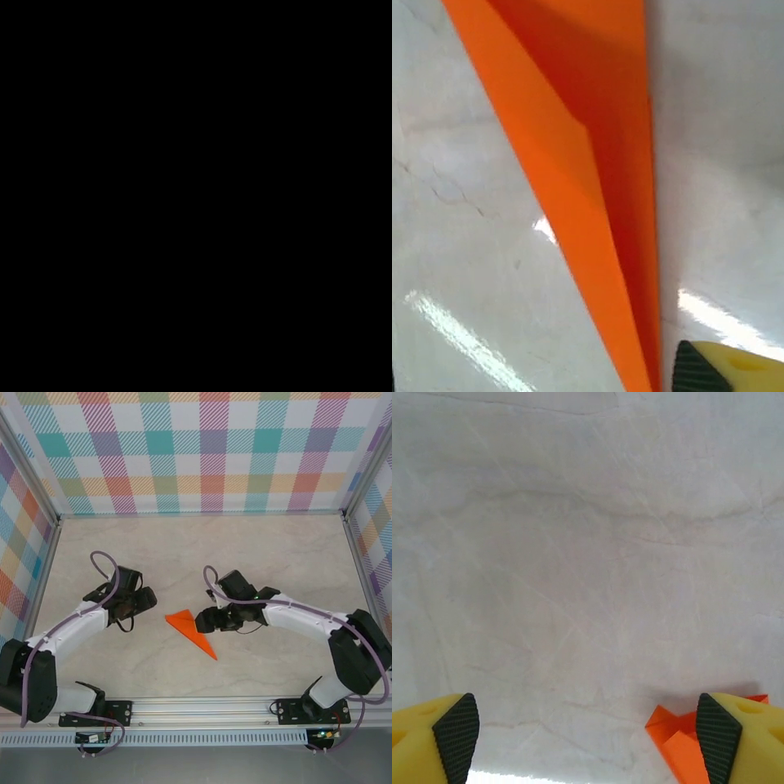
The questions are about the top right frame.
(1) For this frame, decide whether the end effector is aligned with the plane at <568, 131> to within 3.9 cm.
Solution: yep
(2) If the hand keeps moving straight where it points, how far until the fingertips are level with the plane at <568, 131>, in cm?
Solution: 9.4 cm
